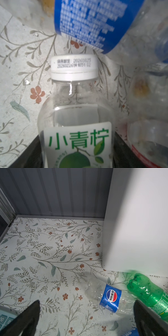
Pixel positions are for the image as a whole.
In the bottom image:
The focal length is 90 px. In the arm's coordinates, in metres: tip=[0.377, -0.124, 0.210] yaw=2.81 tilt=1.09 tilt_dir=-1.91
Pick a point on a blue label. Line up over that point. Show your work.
Blue label: pixel (110, 299)
Where the gripper would land: (84, 318)
Offset right in the picture ~ 0.064 m
Offset up in the picture ~ 0.034 m
Picture right, in the arm's axes = (cos(yaw), sin(yaw)) = (cos(2.81), sin(2.81)) = (-0.946, 0.326)
Picture up, in the arm's axes = (-sin(yaw), cos(yaw)) = (-0.326, -0.946)
Move = offset right * picture right + offset up * picture up = 0.064 * (-0.946, 0.326) + 0.034 * (-0.326, -0.946) = (-0.072, -0.011) m
New position = tip + move = (0.377, -0.124) + (-0.072, -0.011) = (0.305, -0.135) m
Distance to move = sqrt((-0.072)**2 + (-0.011)**2) = 0.073 m
Already lined up (within 0.02 m)? 0.073 >= 0.02, so no
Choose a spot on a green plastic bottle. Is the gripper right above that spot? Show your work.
Green plastic bottle: pixel (155, 299)
Where the gripper would land: (84, 318)
Offset right in the picture ~ 0.174 m
Offset up in the picture ~ 0.031 m
Picture right, in the arm's axes = (cos(yaw), sin(yaw)) = (cos(2.81), sin(2.81)) = (-0.946, 0.326)
Picture up, in the arm's axes = (-sin(yaw), cos(yaw)) = (-0.326, -0.946)
Move = offset right * picture right + offset up * picture up = 0.174 * (-0.946, 0.326) + 0.031 * (-0.326, -0.946) = (-0.175, 0.027) m
New position = tip + move = (0.377, -0.124) + (-0.175, 0.027) = (0.202, -0.097) m
Distance to move = sqrt((-0.175)**2 + 0.027**2) = 0.177 m
Lined up (within 0.02 m)? 0.177 >= 0.02, so no
